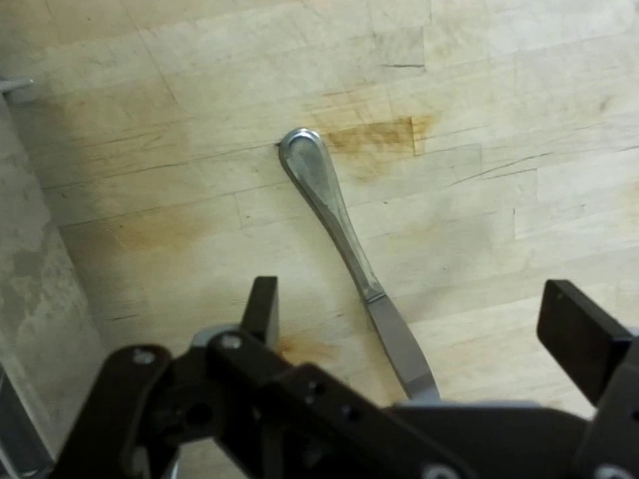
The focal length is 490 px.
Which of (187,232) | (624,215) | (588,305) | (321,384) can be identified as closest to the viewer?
(321,384)

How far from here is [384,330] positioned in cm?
33.5

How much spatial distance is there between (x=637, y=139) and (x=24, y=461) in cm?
41.2

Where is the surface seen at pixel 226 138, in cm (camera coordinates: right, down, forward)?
(-5.2, -5.7, 27.3)

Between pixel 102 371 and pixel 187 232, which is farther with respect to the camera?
pixel 187 232

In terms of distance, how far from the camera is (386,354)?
13.58 inches

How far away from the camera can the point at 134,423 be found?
8.7 cm

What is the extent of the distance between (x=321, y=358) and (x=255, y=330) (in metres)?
0.224

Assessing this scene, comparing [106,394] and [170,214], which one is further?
[170,214]

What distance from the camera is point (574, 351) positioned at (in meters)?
0.139

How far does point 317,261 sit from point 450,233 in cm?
8.7

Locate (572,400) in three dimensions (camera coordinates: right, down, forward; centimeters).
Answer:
(19.6, 12.5, 38.1)

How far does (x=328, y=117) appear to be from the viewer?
275 millimetres

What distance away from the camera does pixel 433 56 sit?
0.269 m

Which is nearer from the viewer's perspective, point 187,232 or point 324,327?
point 187,232

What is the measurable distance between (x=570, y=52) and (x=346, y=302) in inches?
7.79

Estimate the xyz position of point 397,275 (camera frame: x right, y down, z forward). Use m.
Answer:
(0.051, 0.024, 0.321)

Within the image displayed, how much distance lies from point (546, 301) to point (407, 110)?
15.7cm

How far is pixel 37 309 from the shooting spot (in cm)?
19.5

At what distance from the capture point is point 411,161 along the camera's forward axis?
29.1 centimetres

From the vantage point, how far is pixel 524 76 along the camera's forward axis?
0.915 feet

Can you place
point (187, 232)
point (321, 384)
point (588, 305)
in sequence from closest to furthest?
1. point (321, 384)
2. point (588, 305)
3. point (187, 232)

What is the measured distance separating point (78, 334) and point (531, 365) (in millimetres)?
307
